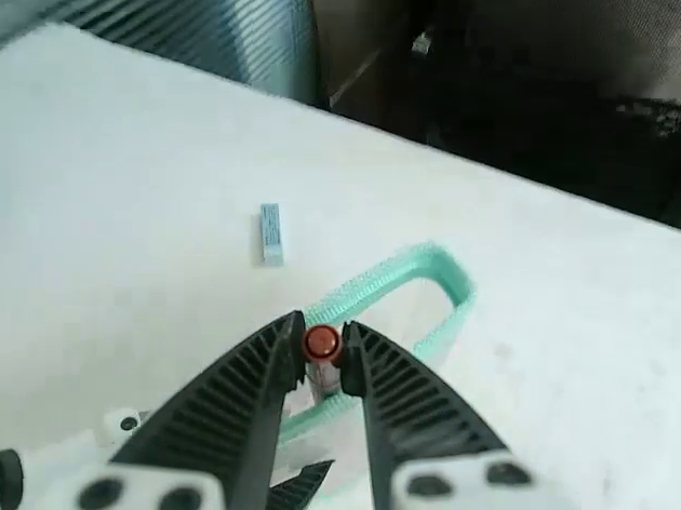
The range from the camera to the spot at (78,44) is 0.62 m.
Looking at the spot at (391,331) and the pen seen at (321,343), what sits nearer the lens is the pen seen at (321,343).
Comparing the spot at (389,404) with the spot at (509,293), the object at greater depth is the spot at (509,293).
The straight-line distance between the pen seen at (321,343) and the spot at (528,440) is 0.26 m.
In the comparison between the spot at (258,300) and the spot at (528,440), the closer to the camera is the spot at (528,440).
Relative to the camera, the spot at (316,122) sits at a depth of 0.52 m.
